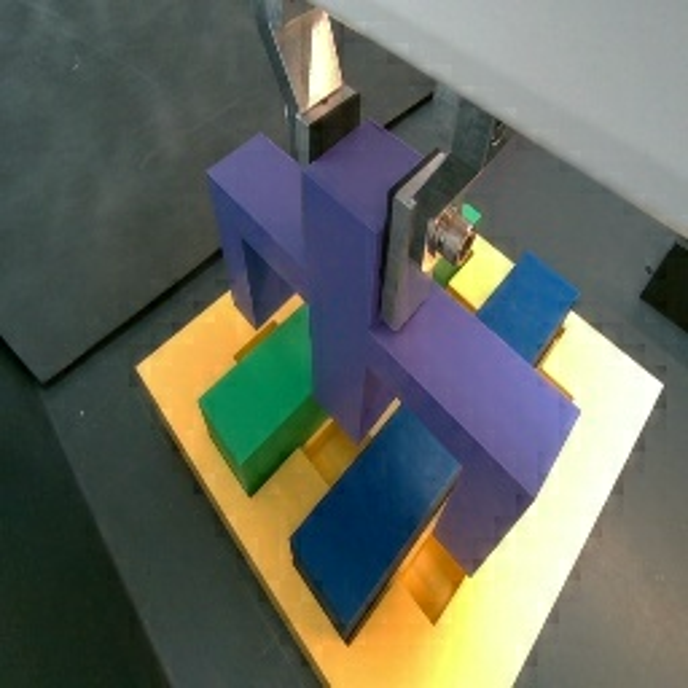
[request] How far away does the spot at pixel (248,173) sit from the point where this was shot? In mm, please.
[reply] 180 millimeters
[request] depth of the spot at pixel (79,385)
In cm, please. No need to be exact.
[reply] 31 centimeters
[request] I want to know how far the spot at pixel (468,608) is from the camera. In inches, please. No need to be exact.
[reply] 8 inches
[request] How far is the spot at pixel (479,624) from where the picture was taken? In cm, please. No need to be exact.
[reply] 19 centimeters
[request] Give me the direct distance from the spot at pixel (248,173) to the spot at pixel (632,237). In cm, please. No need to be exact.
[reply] 39 centimeters
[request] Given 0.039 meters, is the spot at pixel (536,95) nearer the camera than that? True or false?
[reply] false
